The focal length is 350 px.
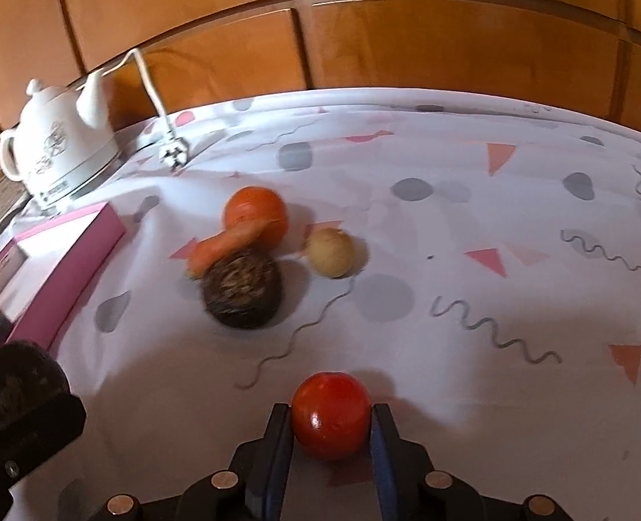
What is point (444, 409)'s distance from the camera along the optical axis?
11.8 centimetres

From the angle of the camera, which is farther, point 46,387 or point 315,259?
point 315,259

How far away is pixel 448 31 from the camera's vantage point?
12.27 inches

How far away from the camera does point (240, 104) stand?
392mm

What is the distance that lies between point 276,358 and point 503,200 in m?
0.187

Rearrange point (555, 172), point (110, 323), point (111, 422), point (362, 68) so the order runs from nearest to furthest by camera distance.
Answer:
point (111, 422) < point (110, 323) < point (555, 172) < point (362, 68)

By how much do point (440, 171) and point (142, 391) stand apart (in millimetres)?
244

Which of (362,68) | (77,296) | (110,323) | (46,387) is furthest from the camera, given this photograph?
(362,68)

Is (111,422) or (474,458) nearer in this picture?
(474,458)

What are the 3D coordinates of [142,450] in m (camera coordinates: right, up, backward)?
(-0.077, -0.076, -0.117)

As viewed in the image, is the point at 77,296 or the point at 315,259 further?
the point at 77,296

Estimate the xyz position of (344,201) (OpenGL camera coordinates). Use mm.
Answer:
(16, 41, -238)

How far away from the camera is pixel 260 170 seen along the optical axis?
28.7cm

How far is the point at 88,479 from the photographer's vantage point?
0.106 metres

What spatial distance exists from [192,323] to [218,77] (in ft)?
1.249

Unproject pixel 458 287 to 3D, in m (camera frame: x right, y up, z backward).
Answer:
(0.069, -0.012, -0.166)

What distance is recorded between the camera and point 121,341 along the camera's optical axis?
6.52 inches

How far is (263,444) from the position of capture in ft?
0.290

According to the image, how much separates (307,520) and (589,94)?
48.2 centimetres

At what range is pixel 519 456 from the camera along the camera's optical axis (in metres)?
0.097

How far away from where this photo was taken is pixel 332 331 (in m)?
0.155

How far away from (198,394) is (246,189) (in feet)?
0.385
